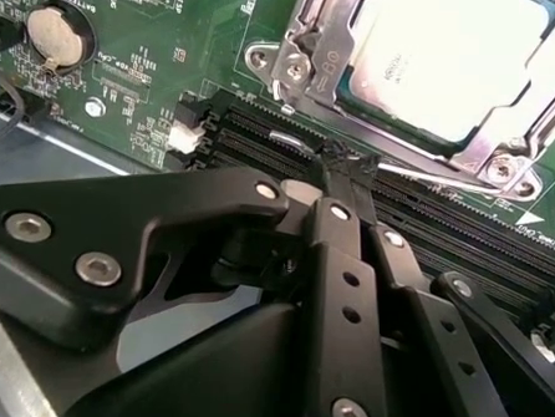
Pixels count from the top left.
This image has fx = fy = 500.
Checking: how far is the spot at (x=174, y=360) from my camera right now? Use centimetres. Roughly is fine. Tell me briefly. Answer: Around 7 cm.
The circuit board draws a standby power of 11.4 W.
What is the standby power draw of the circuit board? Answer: 11.4 W
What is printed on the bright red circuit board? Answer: The circuit board is green, not red.
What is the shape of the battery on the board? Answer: The battery is round and flat, like a coin.
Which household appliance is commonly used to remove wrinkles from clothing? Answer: An iron
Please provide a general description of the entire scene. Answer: A black mechanical gripper with several metal fasteners reaches over a green computer motherboard. Beneath it is a row of long black memory slots, and a processor held in a metal frame sits nearby. A round coin-type battery is also visible on the board.
